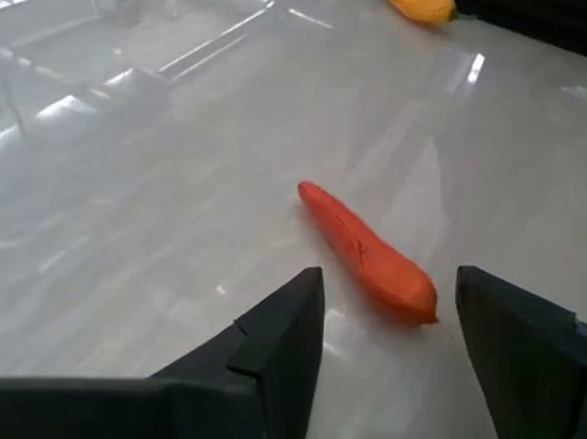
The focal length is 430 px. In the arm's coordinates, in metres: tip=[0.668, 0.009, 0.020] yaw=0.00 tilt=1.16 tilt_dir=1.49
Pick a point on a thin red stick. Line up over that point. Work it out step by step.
Thin red stick: at (365, 254)
Going straight down, the gripper lands at: (388, 292)
Error right in the picture ≈ -0.006 m
Error up in the picture ≈ 0.010 m
Picture right, in the arm's axes = (cos(yaw), sin(yaw)) = (cos(0.00), sin(0.00)) = (1.000, 0.000)
Picture up, in the arm's axes = (-sin(yaw), cos(yaw)) = (0.000, 1.000)
Move = error right · picture right + error up · picture up = -0.006 · (1.000, 0.000) + 0.010 · (0.000, 1.000) = (-0.006, 0.010) m
Goal = tip + move = (0.668, 0.009) + (-0.006, 0.010) = (0.662, 0.019) m
Length of the move = √((-0.006)² + 0.010²) = 0.012 m
Lined up before the move (within 0.02 m)? 0.012 < 0.02, so yes
